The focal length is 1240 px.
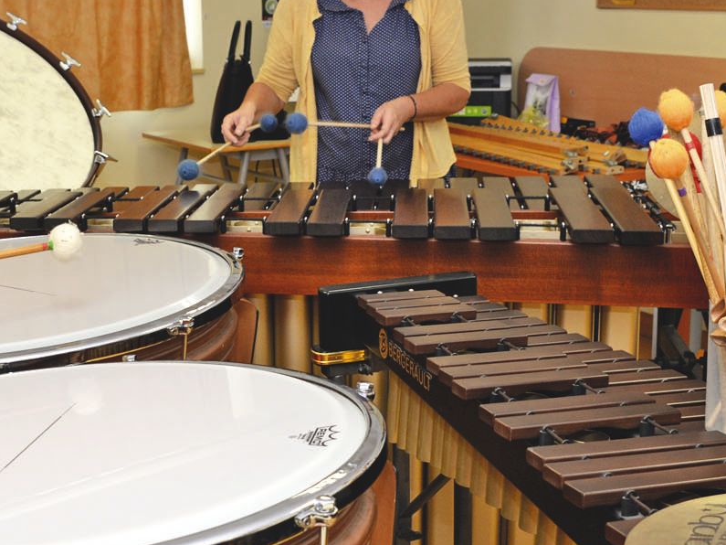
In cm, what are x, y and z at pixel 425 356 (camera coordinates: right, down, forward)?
(9, 12, 184)

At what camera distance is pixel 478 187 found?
9.36ft

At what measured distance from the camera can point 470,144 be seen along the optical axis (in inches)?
227

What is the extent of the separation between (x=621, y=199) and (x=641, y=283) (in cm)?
25

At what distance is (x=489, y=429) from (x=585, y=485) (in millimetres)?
296

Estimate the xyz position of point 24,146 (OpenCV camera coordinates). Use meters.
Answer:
(-1.02, -0.38, 3.66)

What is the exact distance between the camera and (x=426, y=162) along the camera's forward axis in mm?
3732

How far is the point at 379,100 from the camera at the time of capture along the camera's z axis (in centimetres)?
370

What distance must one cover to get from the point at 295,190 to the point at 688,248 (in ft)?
2.79

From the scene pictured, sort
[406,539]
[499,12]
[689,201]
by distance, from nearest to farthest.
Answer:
1. [689,201]
2. [406,539]
3. [499,12]

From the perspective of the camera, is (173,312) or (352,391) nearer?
(352,391)

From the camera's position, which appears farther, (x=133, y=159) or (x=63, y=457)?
(x=133, y=159)

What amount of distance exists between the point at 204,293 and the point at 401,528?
647 millimetres

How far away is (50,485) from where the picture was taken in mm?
1323

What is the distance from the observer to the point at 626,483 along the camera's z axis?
1.38 meters

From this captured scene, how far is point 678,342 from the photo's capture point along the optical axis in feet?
12.0

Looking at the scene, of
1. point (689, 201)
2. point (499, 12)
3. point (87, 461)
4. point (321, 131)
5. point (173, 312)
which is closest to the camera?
point (87, 461)

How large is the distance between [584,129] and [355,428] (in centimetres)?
405

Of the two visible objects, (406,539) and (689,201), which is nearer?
(689,201)

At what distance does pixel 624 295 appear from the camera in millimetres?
2485

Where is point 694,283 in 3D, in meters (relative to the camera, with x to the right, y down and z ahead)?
(0.63, 0.02, 2.50)

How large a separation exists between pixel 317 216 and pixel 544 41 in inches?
158

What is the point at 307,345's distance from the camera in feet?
8.44
